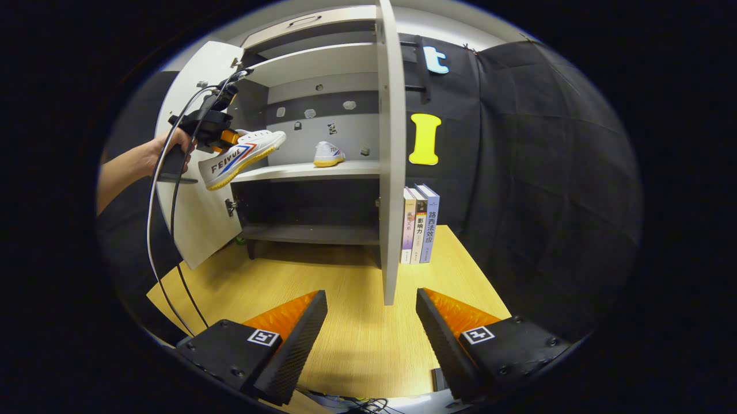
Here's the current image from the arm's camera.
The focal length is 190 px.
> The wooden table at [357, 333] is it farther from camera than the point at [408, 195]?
No.
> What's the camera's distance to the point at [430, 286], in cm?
Approximately 45.0 centimetres.
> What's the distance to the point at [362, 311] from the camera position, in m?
Approximately 0.379 metres.
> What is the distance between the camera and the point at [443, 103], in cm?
Approximately 75.4 centimetres.
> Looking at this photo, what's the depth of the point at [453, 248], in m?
Approximately 0.622 metres.
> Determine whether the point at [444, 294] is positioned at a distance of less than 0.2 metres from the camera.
No.
